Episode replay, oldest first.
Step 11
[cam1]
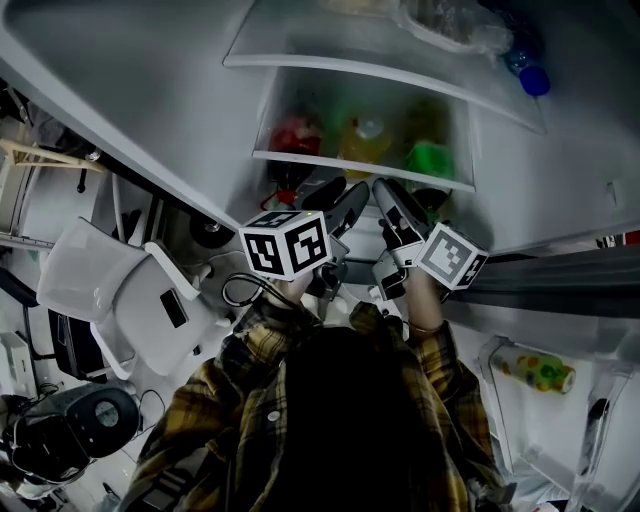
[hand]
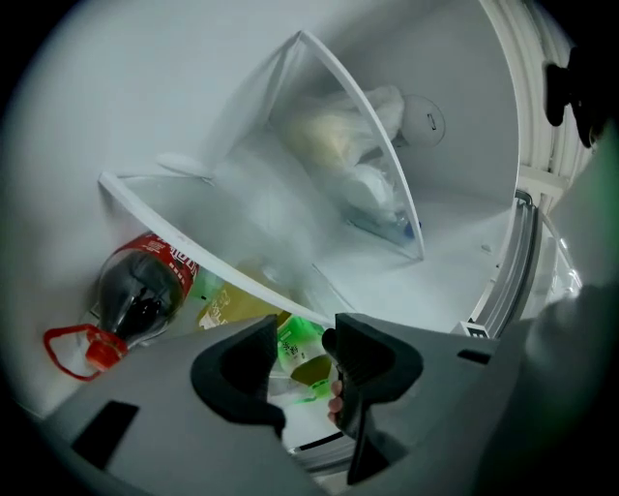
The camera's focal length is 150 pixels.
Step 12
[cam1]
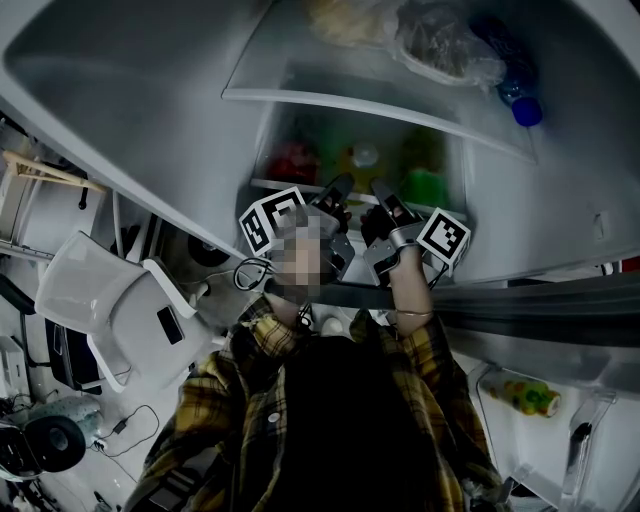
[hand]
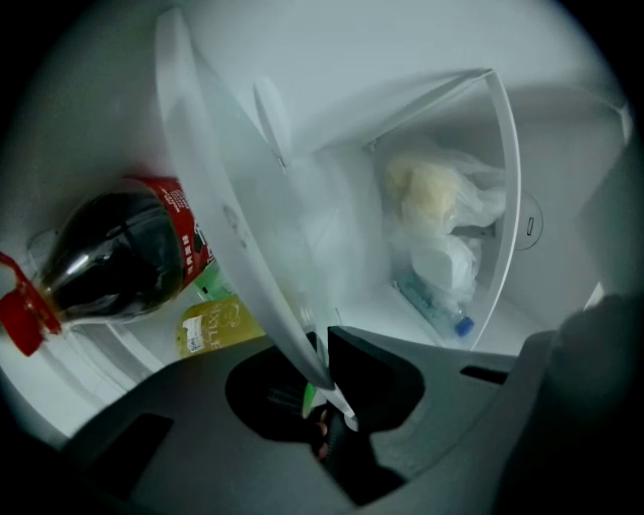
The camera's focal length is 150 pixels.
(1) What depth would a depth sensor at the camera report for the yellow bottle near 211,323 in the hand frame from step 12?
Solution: About 0.126 metres.
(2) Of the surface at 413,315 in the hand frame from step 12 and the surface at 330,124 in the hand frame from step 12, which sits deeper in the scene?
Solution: The surface at 413,315 in the hand frame from step 12.
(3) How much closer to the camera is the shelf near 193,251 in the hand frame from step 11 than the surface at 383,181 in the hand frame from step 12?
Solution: 0.227 metres.
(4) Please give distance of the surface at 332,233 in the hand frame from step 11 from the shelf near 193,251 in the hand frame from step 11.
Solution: About 0.458 metres.
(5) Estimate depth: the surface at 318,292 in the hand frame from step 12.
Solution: About 0.406 metres.
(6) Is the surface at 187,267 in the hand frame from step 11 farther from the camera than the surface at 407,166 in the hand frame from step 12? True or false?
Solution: False.
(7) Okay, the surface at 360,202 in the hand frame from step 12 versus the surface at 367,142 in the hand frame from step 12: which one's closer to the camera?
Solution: The surface at 367,142 in the hand frame from step 12.
